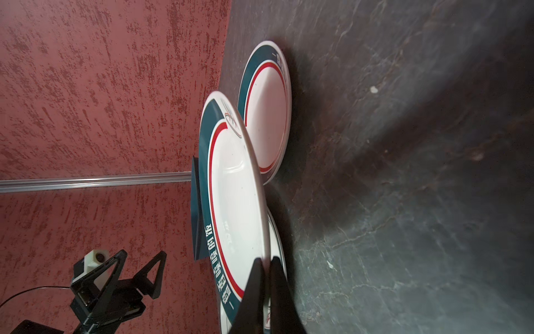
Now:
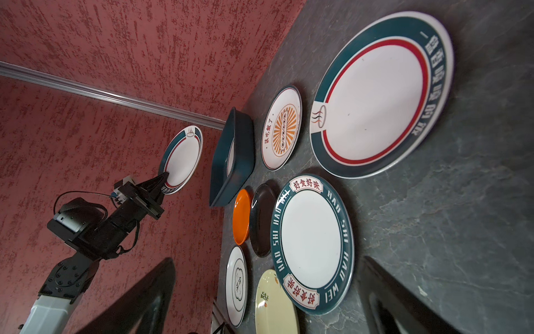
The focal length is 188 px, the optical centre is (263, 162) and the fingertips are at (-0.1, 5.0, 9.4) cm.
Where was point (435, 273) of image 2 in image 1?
[331, 242]
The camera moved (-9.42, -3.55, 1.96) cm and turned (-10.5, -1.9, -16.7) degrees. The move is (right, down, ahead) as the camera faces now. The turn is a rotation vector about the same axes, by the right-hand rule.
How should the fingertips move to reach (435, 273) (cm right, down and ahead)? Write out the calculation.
Same point in image 1: (331, 242)
Lens distortion: small
Without the rotation = (331, 242) rotated by (10.5, 1.9, 16.7) degrees = (314, 221)
Parallax in x = 314 - 435 = -121 px
Pixels from centre = 314 - 263 = 51 px
Depth = (focal length · move right - pixels from centre · move ahead) / parallax = (188 · (-9.42) - 51 · 1.96) / (-121) = (-1770.96 - 99.96) / (-121) = -1870.92 / (-121) = 15.5 cm
Right of the camera ≈ 14.3 cm
Down from the camera ≈ 8.6 cm
Offset = (right, down, depth) - fingertips = (14.3, 8.6, 15.5) - (-0.1, 5.0, 9.4) = (14.4, 3.6, 6.1) cm
Would the fingertips close on that exact spot? no
